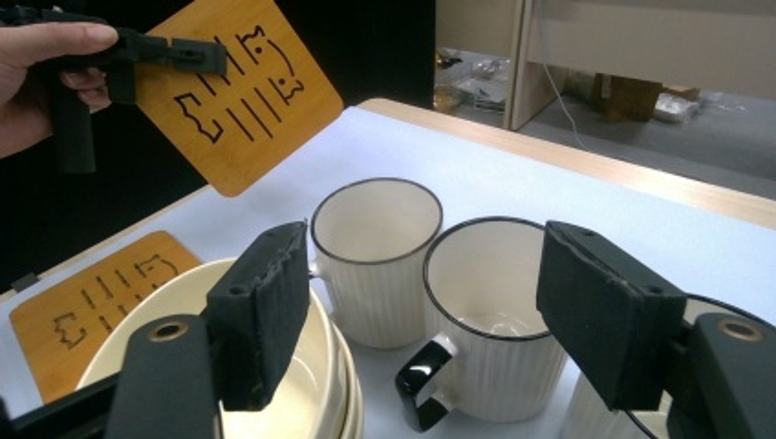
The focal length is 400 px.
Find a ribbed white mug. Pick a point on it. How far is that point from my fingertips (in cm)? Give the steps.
Where the fingertips would meet: pixel (419, 250), depth ≈ 11.2 cm
Ribbed white mug: pixel (376, 225), depth ≈ 30.8 cm
Ahead = object depth - fingertip depth = 30.8 - 11.2 = 19.6 cm
Right of the fingertips ≈ -1.7 cm
Down from the fingertips ≈ -0.5 cm
Total distance = √(ahead² + right² + down²) = √(19.6² + (-1.7)² + (-0.5)²) = 19.7 cm
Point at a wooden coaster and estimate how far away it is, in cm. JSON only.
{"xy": [66, 321], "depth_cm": 33.2}
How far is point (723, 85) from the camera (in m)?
1.284
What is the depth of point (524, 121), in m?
1.908
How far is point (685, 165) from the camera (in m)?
1.545
